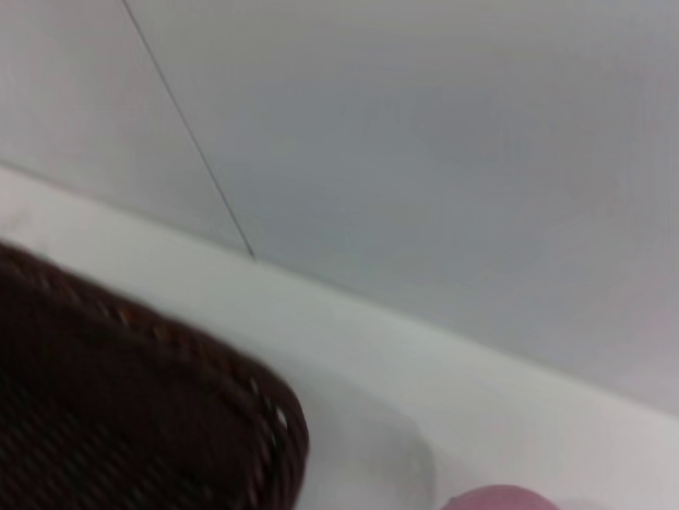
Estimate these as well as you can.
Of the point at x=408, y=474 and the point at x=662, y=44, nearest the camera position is the point at x=662, y=44.
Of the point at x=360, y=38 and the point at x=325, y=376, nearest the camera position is the point at x=360, y=38.
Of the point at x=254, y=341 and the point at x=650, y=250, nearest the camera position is the point at x=650, y=250.
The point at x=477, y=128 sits 25 cm from the camera.
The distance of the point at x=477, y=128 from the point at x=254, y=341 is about 24 cm.
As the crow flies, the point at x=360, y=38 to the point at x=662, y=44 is 10 cm.
